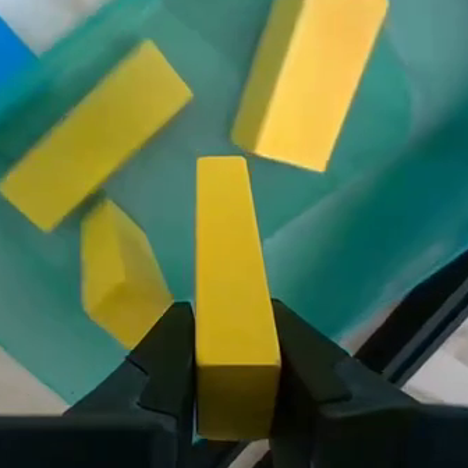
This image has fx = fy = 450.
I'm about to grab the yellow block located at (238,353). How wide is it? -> 0.015 m wide.
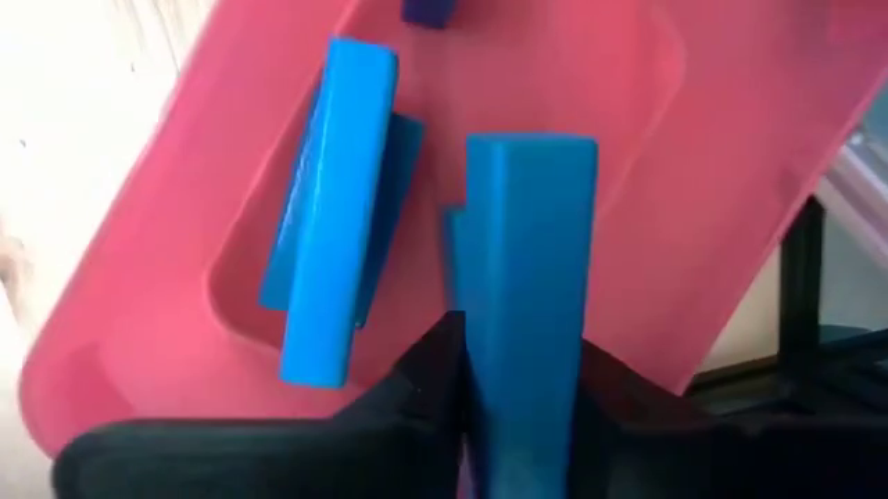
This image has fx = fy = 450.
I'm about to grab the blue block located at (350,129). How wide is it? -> 0.014 m wide.
